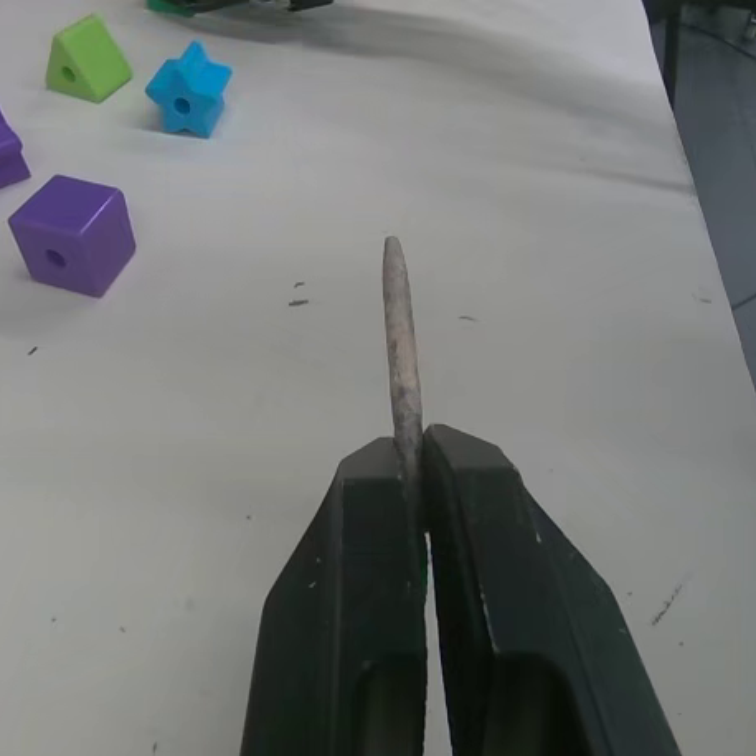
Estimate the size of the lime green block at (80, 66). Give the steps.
Physical span: about 4.1 cm
Edges: (47, 86), (115, 45)
Span in pixels = sqrt((115 - 47)^2 + (86 - 45)^2) = 79 px
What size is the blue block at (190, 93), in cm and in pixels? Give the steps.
Physical span: about 3.8 cm
Edges: (163, 128), (215, 63)
Span in pixels = sqrt((215 - 163)^2 + (128 - 63)^2) = 83 px
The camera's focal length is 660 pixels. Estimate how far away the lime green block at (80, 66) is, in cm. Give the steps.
Distance from the camera = focal length * physical span / span in pixels = 660 * 4.1 / 79 = 34.3 cm
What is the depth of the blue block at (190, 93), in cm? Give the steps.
Distance from the camera = focal length * physical span / span in pixels = 660 * 3.8 / 83 = 30.2 cm
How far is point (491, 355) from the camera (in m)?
0.23
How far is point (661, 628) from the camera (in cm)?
17.5
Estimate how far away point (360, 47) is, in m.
0.37
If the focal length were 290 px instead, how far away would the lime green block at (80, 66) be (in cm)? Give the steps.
Distance from the camera = focal length * physical span / span in pixels = 290 * 4.1 / 79 = 15.1 cm
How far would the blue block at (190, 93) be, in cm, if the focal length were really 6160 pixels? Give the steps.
Distance from the camera = focal length * physical span / span in pixels = 6160 * 3.8 / 83 = 282.0 cm
